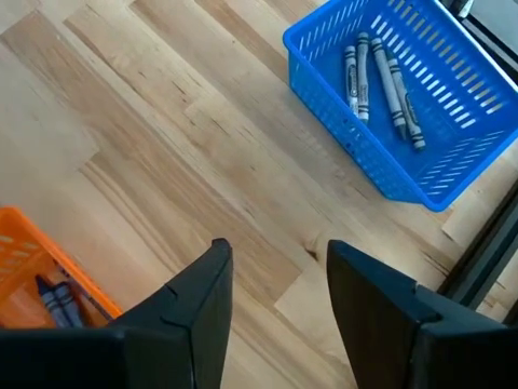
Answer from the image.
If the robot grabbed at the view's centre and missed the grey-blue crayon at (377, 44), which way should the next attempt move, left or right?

Right

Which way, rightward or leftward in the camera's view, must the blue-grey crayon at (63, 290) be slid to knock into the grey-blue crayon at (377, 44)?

Rightward

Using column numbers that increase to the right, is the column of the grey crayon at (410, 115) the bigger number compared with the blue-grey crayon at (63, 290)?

Yes

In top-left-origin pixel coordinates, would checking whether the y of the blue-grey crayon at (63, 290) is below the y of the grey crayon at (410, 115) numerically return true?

No

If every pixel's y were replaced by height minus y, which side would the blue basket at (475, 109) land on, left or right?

Right

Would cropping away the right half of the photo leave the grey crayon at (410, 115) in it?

No

